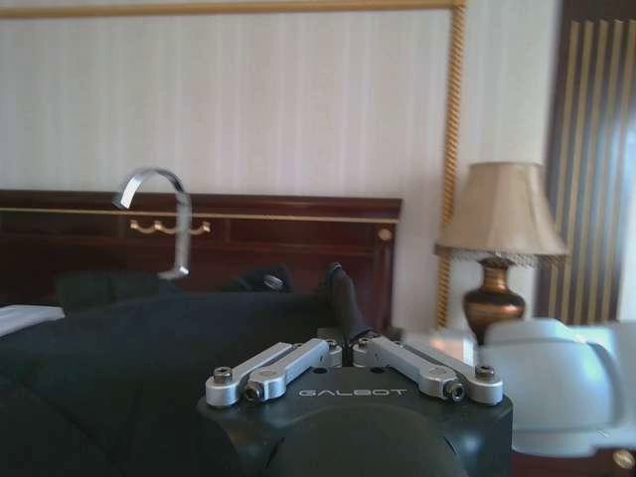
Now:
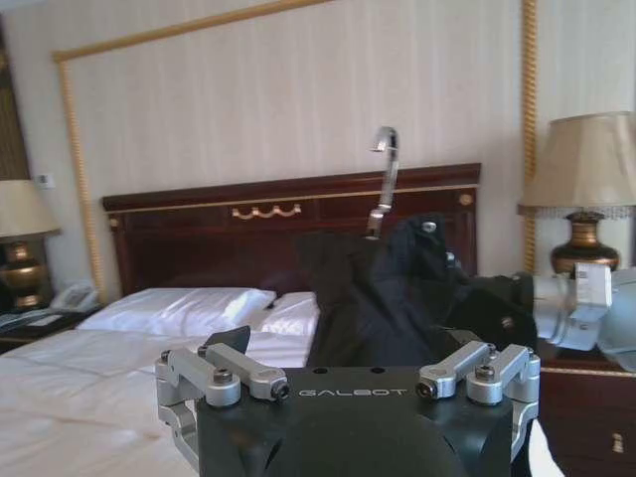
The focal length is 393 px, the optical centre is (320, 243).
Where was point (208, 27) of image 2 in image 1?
[125, 16]
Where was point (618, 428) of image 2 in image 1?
out of view
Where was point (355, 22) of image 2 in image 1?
[287, 39]
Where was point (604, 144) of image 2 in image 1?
[518, 192]
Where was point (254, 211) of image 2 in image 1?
[157, 225]
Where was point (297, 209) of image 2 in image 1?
[206, 227]
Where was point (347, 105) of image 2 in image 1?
[271, 123]
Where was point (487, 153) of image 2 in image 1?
[408, 189]
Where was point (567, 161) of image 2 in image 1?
[484, 205]
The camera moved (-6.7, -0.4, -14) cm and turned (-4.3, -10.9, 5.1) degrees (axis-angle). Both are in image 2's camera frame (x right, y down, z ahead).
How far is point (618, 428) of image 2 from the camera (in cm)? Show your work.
In image 1: out of view, so can't triangulate
Depth: about 116.6 cm
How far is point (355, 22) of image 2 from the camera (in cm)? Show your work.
In image 1: (287, 39)
Lens distortion: small
Without the rotation = (287, 39) rotated by (4.3, 10.9, -5.1) degrees = (342, 1)
Disparity in y = 1 - 22 = -21 px
Pixels from centre = 1 - 243 = -242 px
Depth = (focal length * move down - pixels from centre * move ahead) / disparity = (393 * (-0.4) - (-242) * (-14)) / (-21) = (-157.2 - 3388) / (-21) = -3545.2 / (-21) = 168.8 cm
